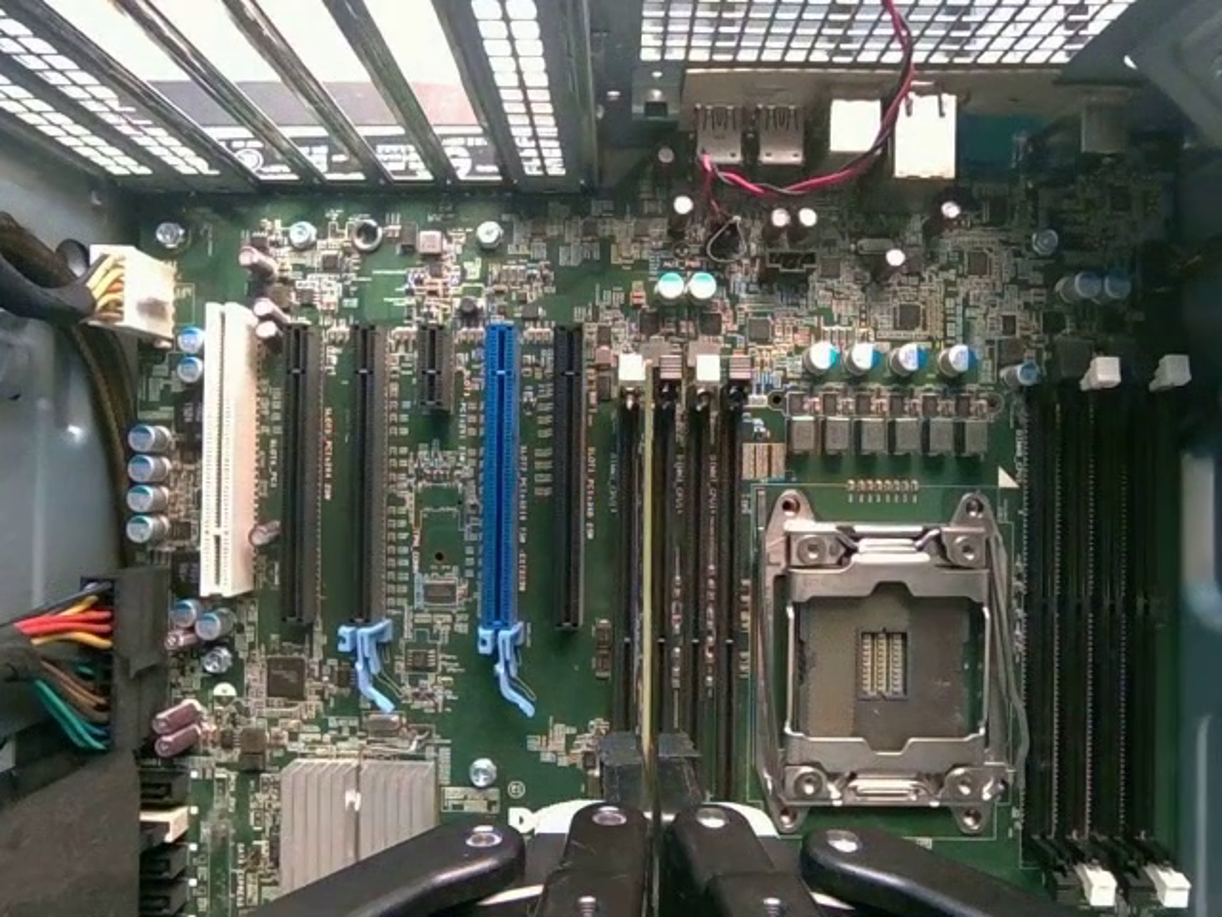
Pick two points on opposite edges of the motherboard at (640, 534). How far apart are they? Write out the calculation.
Real size ≈ 31.9 cm
Endpoints: (140, 546), (1175, 522)
Size in the image = √((1175 − 140)² + (546 − 522)²) = 1035 px
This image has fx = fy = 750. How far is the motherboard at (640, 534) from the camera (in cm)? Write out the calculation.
Depth = focal length × real size / size in the image = 750 × 31.9 / 1035 = 23.1 cm
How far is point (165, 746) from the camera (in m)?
0.220
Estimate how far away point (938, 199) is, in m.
0.229
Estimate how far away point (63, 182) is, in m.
0.212
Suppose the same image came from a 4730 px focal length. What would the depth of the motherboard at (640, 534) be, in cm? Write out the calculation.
Depth = focal length × real size / size in the image = 4730 × 31.9 / 1035 = 145.8 cm
